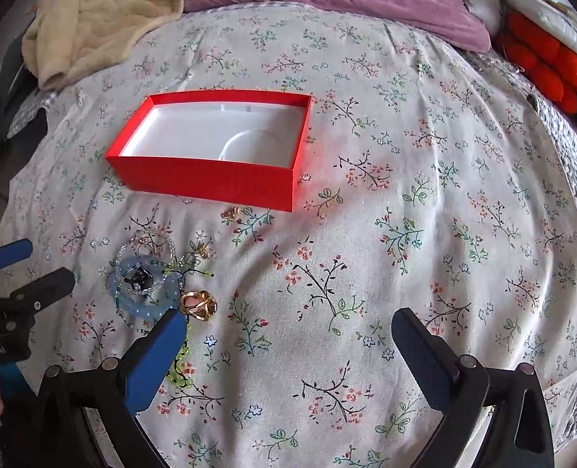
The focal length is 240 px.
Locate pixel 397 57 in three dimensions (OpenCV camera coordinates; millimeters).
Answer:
(167, -277, 277)

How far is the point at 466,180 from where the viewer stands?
21.3cm

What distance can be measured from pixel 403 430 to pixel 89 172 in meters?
0.429

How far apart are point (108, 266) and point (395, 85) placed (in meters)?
0.410

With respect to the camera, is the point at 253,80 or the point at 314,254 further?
the point at 253,80

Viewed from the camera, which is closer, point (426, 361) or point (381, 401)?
point (426, 361)

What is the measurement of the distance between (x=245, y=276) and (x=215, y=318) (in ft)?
0.134

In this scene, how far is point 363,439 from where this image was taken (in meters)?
0.128

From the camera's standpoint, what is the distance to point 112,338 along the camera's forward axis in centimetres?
16.2

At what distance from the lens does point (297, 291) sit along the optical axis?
7.05 inches

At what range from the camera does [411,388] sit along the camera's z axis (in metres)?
0.139

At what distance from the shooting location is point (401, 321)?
3.66 inches

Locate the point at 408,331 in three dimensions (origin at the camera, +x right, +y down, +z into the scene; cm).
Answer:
(4.9, 4.0, 8.6)

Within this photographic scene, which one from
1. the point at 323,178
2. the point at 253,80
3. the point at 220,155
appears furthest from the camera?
the point at 253,80

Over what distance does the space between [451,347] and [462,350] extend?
0.010 m

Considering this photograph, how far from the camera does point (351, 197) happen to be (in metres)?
0.205

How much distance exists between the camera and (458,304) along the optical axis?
16.1 centimetres

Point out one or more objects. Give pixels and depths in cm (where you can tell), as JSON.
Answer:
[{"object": "yellow-green bead strand", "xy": [176, 371]}, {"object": "red box", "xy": [204, 180], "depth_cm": 18.6}]
